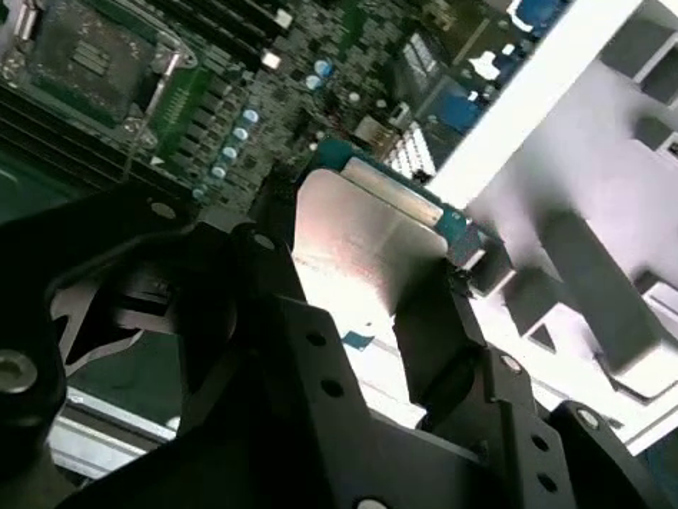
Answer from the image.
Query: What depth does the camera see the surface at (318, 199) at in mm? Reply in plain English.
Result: In camera coordinates, the surface at (318, 199) has a depth of 141 mm.
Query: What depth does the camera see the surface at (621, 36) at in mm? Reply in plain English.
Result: In camera coordinates, the surface at (621, 36) has a depth of 327 mm.
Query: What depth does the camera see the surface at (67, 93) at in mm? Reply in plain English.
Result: In camera coordinates, the surface at (67, 93) has a depth of 325 mm.
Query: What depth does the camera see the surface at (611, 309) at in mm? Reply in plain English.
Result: In camera coordinates, the surface at (611, 309) has a depth of 307 mm.
